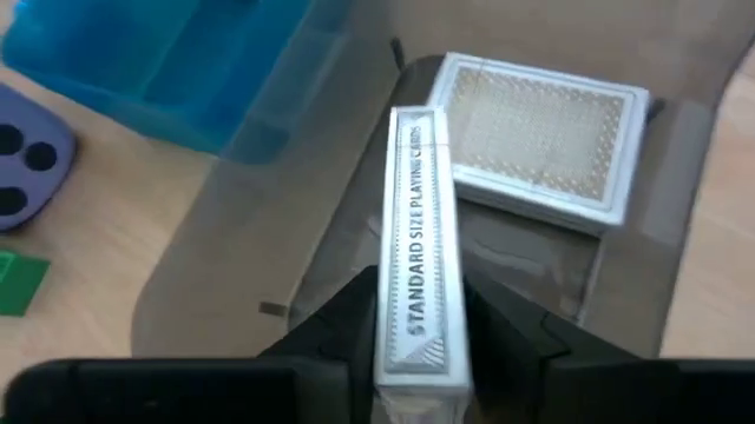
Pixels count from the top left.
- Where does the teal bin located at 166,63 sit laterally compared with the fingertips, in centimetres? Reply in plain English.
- Relative to the jaws, the side-to-side position of the teal bin located at 166,63 is 14.9 cm to the left.
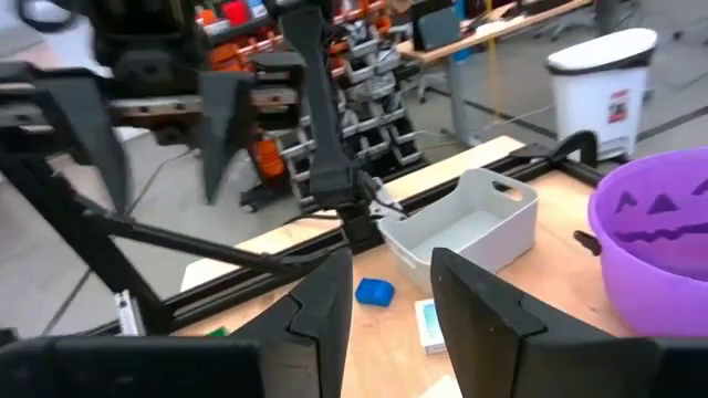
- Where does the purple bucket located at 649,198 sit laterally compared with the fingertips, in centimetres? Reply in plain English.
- Relative to the jaws, the side-to-side position of the purple bucket located at 649,198 is 31.1 cm to the right.
